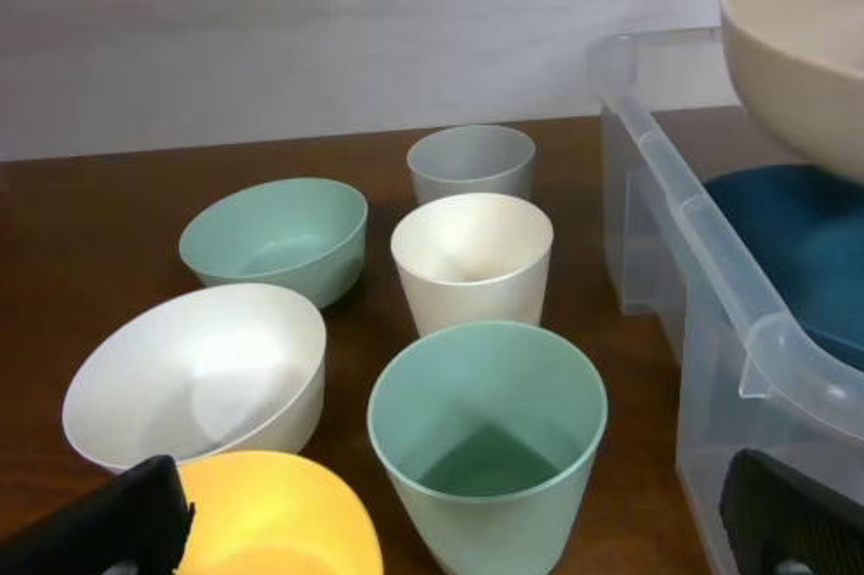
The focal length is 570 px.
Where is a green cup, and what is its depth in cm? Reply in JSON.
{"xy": [487, 398], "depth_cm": 23.2}
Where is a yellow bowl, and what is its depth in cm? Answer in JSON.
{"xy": [282, 541], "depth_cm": 23.3}
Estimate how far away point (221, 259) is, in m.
0.384
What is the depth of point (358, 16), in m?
0.532
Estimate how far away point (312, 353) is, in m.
0.295
